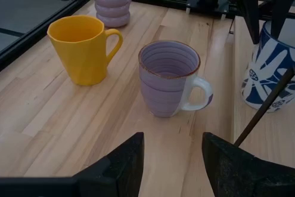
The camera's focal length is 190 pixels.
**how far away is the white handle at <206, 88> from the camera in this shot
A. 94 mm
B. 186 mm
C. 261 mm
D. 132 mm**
C

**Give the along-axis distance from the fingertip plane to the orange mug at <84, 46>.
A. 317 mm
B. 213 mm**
B

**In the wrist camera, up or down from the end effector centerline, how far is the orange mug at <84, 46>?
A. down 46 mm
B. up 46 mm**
B

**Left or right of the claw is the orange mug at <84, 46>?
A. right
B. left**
B

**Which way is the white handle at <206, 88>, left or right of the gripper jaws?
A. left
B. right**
B

